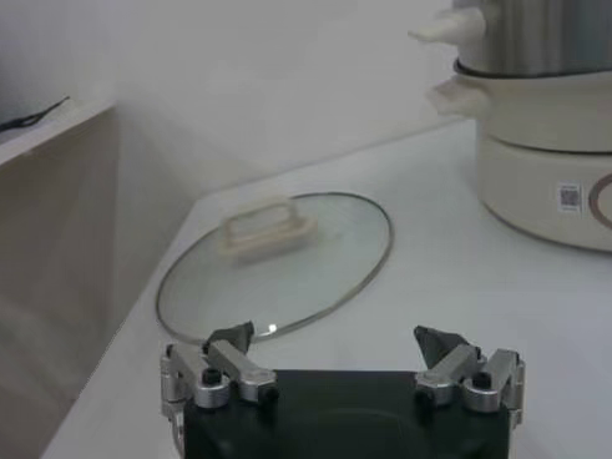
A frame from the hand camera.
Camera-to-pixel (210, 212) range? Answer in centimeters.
I'd estimate 66.1 cm.
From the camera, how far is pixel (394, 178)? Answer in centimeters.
Depth: 55.9 cm.
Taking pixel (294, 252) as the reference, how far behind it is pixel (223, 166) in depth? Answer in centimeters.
Close to 25.7 cm.
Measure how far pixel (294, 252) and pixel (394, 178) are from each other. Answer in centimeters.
Looks like 18.8 cm.
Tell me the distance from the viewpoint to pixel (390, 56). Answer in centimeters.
The depth is 62.5 cm.
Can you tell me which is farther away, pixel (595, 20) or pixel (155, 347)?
It would be pixel (155, 347).
